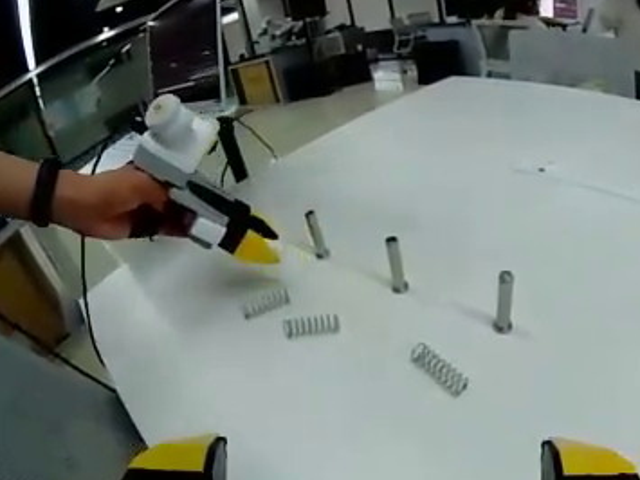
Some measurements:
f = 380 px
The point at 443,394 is 0.0 centimeters above the tabletop.
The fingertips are 11.9 centimeters off the tabletop.
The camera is 24.5 centimeters above the tabletop.
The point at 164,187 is 14.7 centimeters above the tabletop.
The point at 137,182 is 16.3 centimeters above the tabletop.
